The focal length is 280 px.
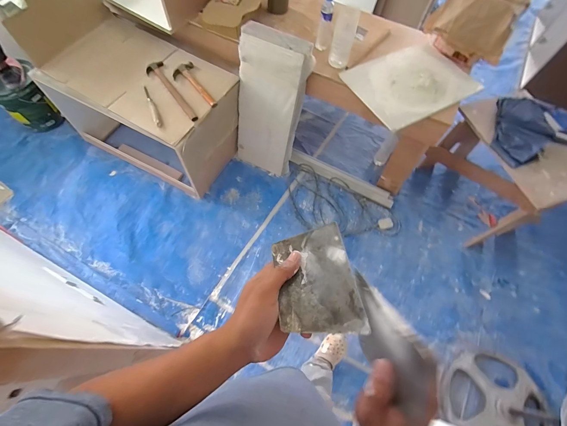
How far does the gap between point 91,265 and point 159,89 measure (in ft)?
3.230

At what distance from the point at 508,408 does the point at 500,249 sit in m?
0.807

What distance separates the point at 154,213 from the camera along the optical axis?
1644 mm

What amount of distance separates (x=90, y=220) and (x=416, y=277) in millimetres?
1885

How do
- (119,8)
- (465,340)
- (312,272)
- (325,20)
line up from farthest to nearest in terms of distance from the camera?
1. (119,8)
2. (465,340)
3. (325,20)
4. (312,272)

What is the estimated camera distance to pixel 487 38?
121.1 cm

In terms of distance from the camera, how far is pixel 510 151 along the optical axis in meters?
1.233

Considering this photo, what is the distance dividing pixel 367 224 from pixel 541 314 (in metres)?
1.016

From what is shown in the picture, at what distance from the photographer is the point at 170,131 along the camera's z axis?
127.3cm

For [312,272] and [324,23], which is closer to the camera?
[312,272]

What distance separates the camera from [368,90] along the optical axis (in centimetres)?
129.1

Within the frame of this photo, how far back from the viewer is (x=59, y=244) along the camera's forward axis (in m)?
1.530

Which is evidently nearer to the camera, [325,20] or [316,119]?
[325,20]

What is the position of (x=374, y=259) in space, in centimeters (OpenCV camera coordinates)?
(51.6, 26.2, 158.6)

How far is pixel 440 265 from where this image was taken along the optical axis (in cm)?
157.1

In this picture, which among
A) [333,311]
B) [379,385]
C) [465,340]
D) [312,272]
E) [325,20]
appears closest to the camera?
[379,385]

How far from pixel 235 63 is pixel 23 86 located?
4.519 feet

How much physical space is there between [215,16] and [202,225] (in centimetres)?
108.2

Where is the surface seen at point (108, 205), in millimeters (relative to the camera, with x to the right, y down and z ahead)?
(-1043, -45, 1673)

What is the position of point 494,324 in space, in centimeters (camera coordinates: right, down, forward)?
(110.9, 58.2, 147.1)

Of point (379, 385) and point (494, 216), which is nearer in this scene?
point (379, 385)

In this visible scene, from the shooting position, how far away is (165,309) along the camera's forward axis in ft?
4.619

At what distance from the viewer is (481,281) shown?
155.8 centimetres
